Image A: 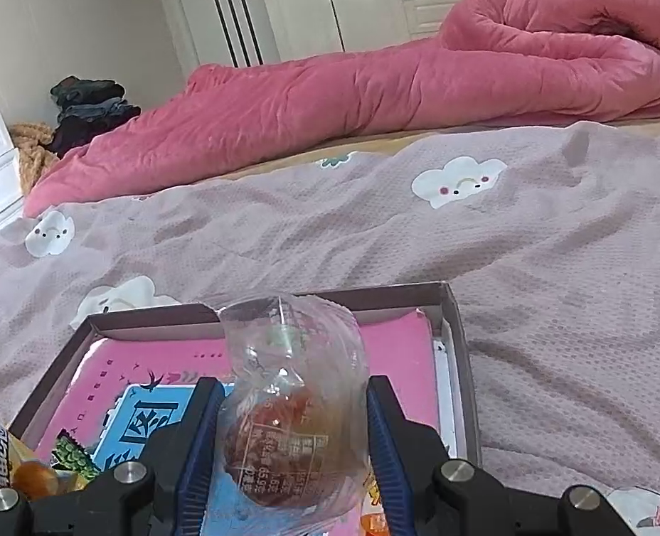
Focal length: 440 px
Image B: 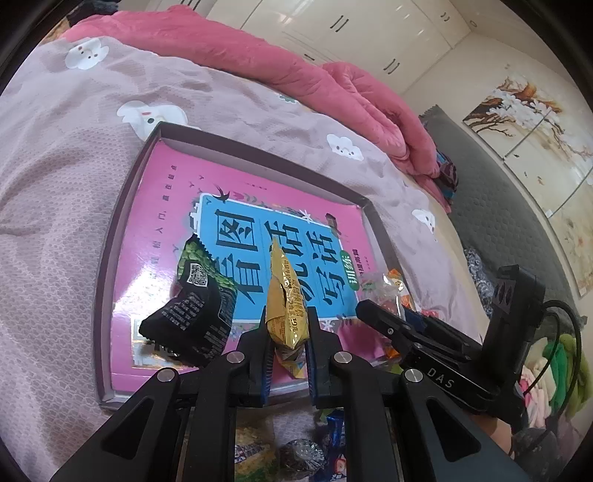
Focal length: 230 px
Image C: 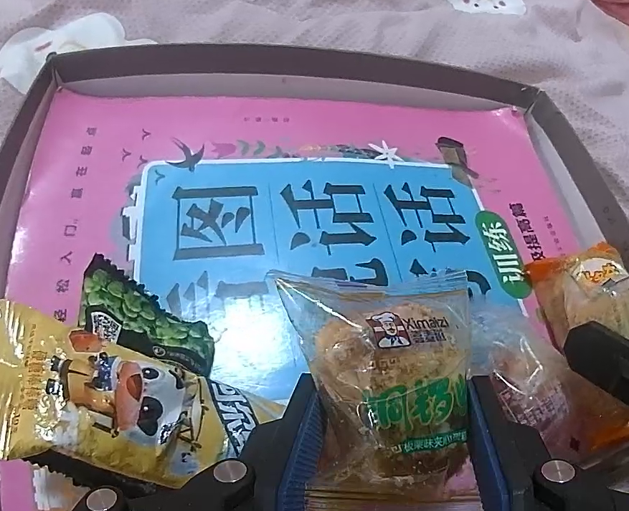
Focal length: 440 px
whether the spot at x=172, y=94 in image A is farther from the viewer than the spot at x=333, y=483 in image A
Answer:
Yep
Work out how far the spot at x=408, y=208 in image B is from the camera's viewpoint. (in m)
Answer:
0.492
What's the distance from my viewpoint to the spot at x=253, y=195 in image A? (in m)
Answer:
0.503
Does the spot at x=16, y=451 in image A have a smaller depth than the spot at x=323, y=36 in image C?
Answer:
Yep
